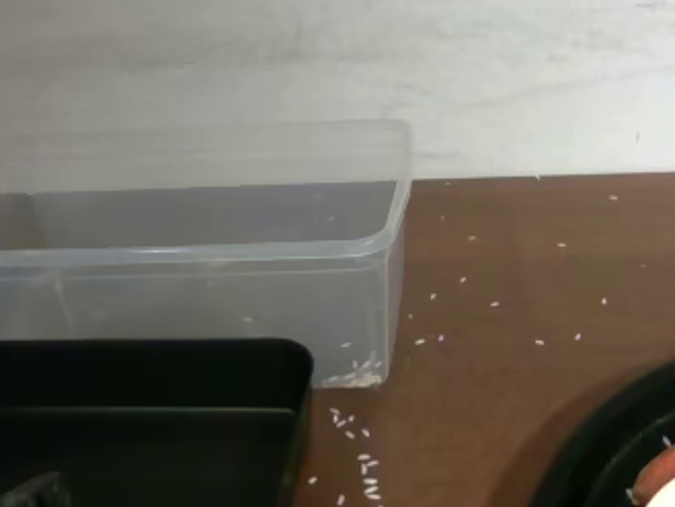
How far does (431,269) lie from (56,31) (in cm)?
40.8

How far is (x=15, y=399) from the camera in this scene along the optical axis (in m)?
0.392

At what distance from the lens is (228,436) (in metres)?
0.352

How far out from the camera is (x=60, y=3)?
0.612 meters

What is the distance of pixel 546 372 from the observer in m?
0.366

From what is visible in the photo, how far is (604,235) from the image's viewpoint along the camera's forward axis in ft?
1.617

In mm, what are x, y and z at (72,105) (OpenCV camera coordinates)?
(-248, -139, 659)

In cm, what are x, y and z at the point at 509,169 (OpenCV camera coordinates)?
(16.1, -7.9, 61.3)

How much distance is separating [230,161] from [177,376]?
192mm

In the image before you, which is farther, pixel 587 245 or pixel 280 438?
pixel 587 245

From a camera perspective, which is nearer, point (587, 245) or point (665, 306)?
point (665, 306)

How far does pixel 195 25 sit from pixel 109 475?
1.326 ft

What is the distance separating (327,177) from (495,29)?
204mm

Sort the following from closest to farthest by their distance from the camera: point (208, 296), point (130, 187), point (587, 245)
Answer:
point (208, 296) < point (587, 245) < point (130, 187)

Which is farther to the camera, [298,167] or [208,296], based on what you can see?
[298,167]

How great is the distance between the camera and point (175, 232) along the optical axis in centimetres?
53.9

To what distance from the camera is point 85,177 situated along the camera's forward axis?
529mm

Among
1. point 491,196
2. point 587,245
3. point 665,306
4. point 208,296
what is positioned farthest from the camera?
point 491,196

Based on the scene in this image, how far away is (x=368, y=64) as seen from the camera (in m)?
0.590

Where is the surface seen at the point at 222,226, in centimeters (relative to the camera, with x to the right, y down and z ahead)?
(-8.8, -2.0, 52.9)

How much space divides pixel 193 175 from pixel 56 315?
0.179 m

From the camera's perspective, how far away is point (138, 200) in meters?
0.531

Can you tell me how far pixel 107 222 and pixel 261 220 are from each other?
124mm
